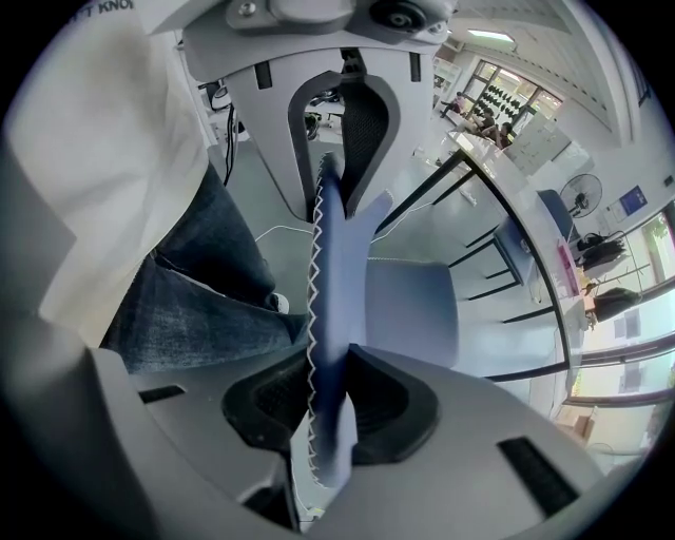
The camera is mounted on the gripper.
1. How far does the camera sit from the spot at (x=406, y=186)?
135.5 centimeters
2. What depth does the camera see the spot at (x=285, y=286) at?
88.5 centimeters
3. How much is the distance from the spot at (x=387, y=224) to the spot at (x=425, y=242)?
35.3 centimeters
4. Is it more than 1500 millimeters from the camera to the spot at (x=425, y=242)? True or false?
False
